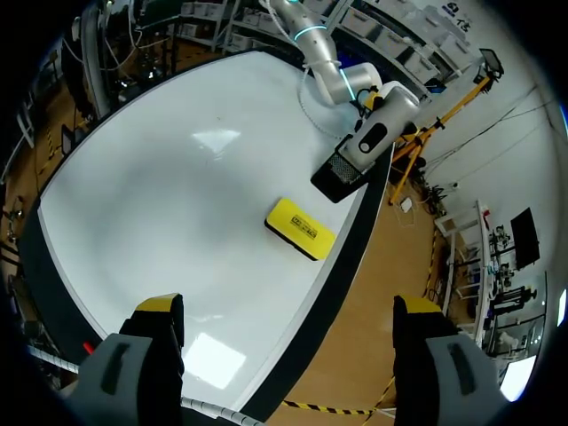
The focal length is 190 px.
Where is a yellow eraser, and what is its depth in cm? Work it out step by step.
Position in the image: (287, 221)
Endpoints: (273, 209), (329, 251)
Size in the image = sqrt((329 - 273)^2 + (251 - 209)^2) = 70 px
Actual size ≈ 10.9 cm
Depth = focal length * actual size / size in the image = 190 * 10.9 / 70 = 29.6 cm
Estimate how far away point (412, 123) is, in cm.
18.6
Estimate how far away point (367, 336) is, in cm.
109.7
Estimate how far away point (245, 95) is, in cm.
38.4
